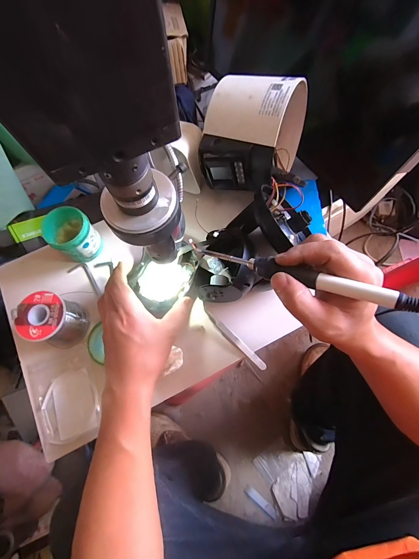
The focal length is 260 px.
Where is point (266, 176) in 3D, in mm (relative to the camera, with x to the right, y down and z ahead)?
(76, -139, 356)

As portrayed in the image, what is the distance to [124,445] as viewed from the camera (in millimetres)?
266

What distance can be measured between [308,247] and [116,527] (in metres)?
0.315

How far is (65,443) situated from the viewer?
342 millimetres

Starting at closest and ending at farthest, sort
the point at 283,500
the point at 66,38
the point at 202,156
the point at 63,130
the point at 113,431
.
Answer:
the point at 66,38 → the point at 63,130 → the point at 113,431 → the point at 202,156 → the point at 283,500

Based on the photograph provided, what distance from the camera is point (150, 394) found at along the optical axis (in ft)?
0.947

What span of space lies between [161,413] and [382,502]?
1.756 ft

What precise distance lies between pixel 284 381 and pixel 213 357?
488mm

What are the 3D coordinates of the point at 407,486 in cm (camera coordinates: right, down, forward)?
(27.4, 28.5, 36.3)

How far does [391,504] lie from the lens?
36.9 centimetres

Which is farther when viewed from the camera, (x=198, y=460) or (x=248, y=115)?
(x=198, y=460)

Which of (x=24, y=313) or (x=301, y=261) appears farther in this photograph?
(x=24, y=313)

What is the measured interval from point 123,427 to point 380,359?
26.8 centimetres

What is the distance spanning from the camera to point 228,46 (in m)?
0.787

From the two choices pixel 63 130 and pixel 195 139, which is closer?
pixel 63 130

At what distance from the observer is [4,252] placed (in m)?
0.957

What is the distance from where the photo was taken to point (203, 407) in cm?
75.9

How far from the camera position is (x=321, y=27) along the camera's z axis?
1121 mm

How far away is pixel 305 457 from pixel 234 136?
78.8cm

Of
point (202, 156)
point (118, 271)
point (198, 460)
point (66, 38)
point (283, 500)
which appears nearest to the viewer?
point (66, 38)

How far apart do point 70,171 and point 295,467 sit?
851mm

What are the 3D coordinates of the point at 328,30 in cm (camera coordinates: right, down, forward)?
(50.6, -106.0, 112.1)

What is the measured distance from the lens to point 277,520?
66.3cm
